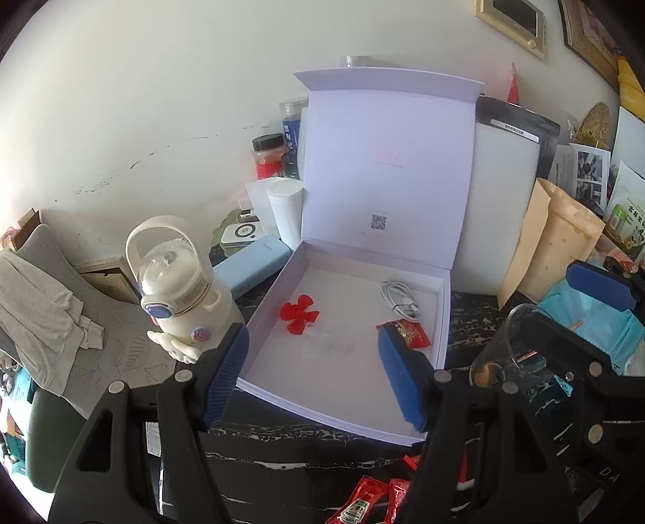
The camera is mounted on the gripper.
Find the depth of the spot at (454, 171).
Answer:
25.6 cm
the spot at (502, 347) vs the spot at (418, 301), which is further away
Answer:
the spot at (418, 301)
please estimate depth for the spot at (301, 246)
Answer:
37.2 cm
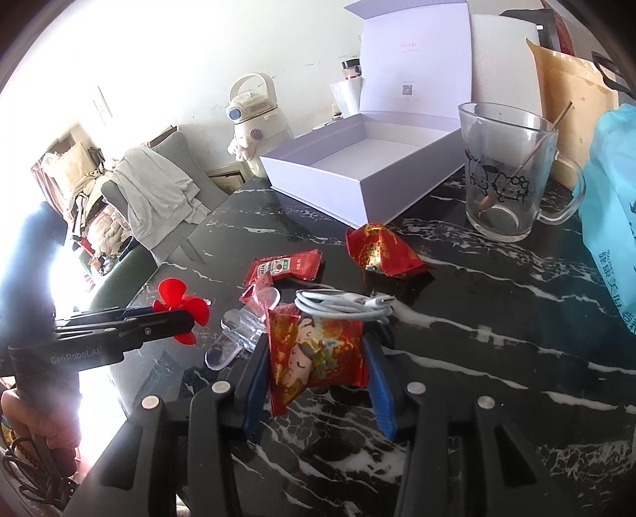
Find the depth of the spot at (479, 408).
Answer:
5.5 cm
the spot at (419, 226) vs the spot at (409, 283), which is further away
Answer:
the spot at (419, 226)
please estimate depth for the spot at (210, 96)
Answer:
76.1 cm
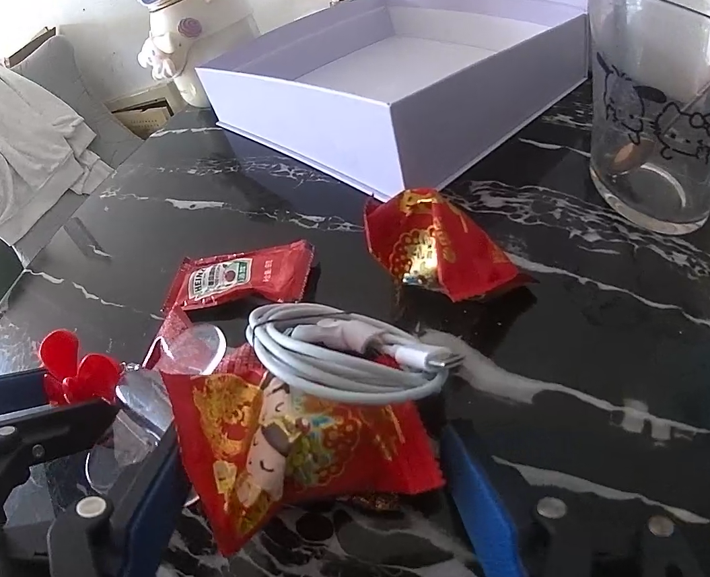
Find the depth of the spot at (378, 454).
Answer:
10.2 cm
the spot at (570, 419) vs the spot at (198, 35), which is further away
Answer:
the spot at (198, 35)
please estimate depth for the spot at (16, 172)
Answer:
64.1 cm
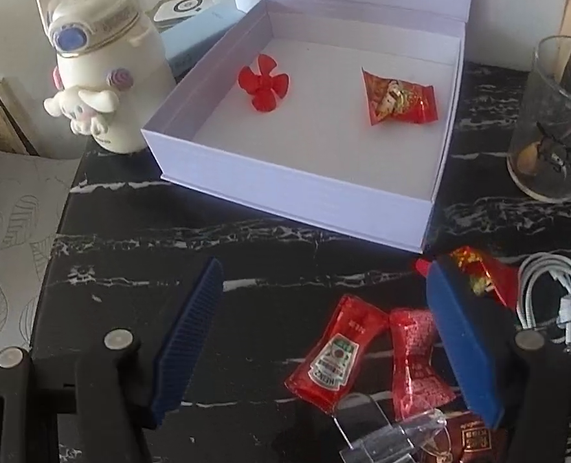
Find the depth of the spot at (419, 207).
Answer:
22.7 cm
the spot at (50, 47) vs the spot at (105, 147), which is further away
Answer:
the spot at (50, 47)
please estimate depth for the spot at (41, 337)
Answer:
27.2 cm
